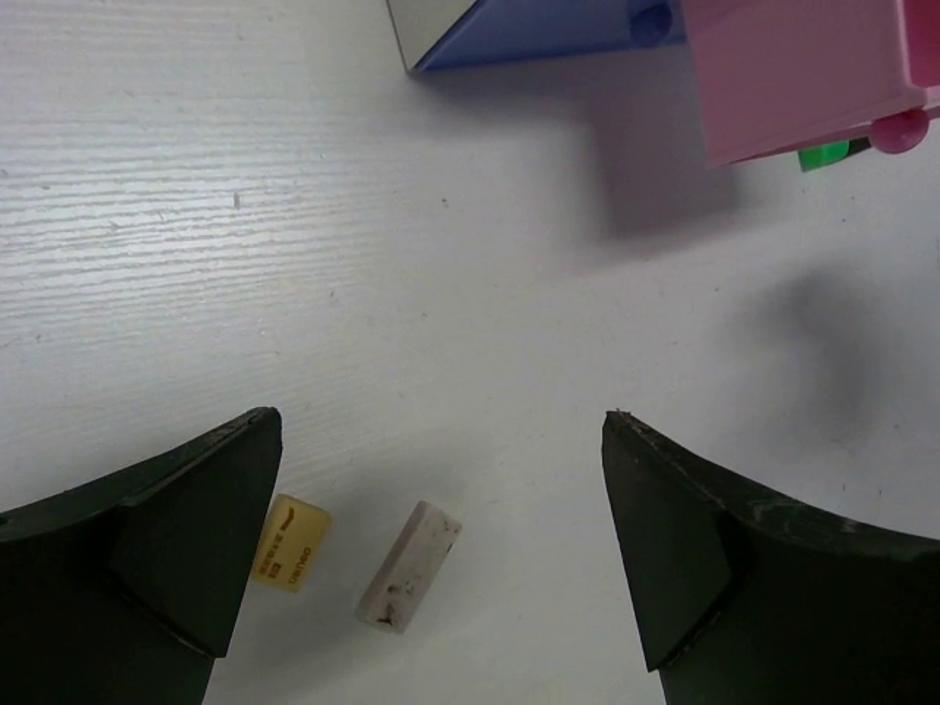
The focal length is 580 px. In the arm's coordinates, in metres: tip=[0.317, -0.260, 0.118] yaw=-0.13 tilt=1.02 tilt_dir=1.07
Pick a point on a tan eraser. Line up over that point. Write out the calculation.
Tan eraser: at (290, 542)
Where the gripper would land: (320, 404)
Error right in the picture ≈ -0.014 m
Error up in the picture ≈ -0.053 m
Picture right, in the arm's axes = (cos(yaw), sin(yaw)) = (cos(-0.13), sin(-0.13)) = (0.992, -0.130)
Picture up, in the arm's axes = (-sin(yaw), cos(yaw)) = (0.130, 0.992)
Move = error right * picture right + error up * picture up = -0.014 * (0.992, -0.130) + (-0.053) * (0.130, 0.992) = (-0.021, -0.051) m
Goal = tip + move = (0.317, -0.260) + (-0.021, -0.051) = (0.296, -0.311) m
Length of the move = sqrt((-0.021)^2 + (-0.051)^2) = 0.055 m
Already lined up (within 0.02 m)? 0.055 >= 0.02, so no
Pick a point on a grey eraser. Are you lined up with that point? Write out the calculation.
Grey eraser: at (410, 566)
Where the gripper would land: (320, 404)
Error right in the picture ≈ 0.037 m
Error up in the picture ≈ -0.071 m
Picture right, in the arm's axes = (cos(yaw), sin(yaw)) = (cos(-0.13), sin(-0.13)) = (0.992, -0.130)
Picture up, in the arm's axes = (-sin(yaw), cos(yaw)) = (0.130, 0.992)
Move = error right * picture right + error up * picture up = 0.037 * (0.992, -0.130) + (-0.071) * (0.130, 0.992) = (0.027, -0.075) m
Goal = tip + move = (0.317, -0.260) + (0.027, -0.075) = (0.344, -0.335) m
Length of the move = sqrt(0.027^2 + (-0.075)^2) = 0.080 m
Lined up (within 0.02 m)? 0.080 >= 0.02, so no
